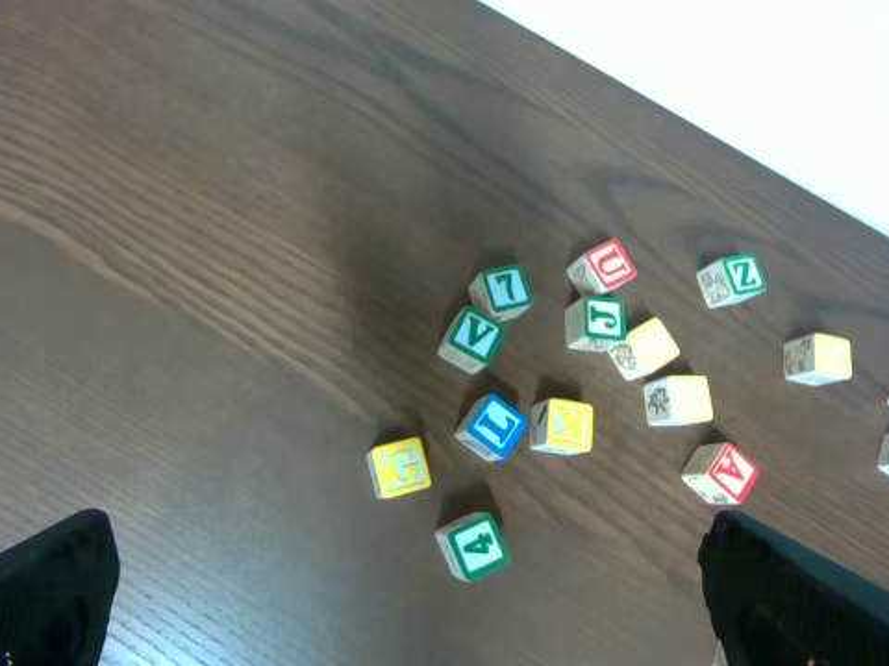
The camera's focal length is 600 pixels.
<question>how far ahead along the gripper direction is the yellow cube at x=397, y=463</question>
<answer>21.3 centimetres.</answer>
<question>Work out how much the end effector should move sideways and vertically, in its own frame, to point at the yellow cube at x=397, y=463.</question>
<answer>0.4 centimetres to the left; 15.2 centimetres down.</answer>
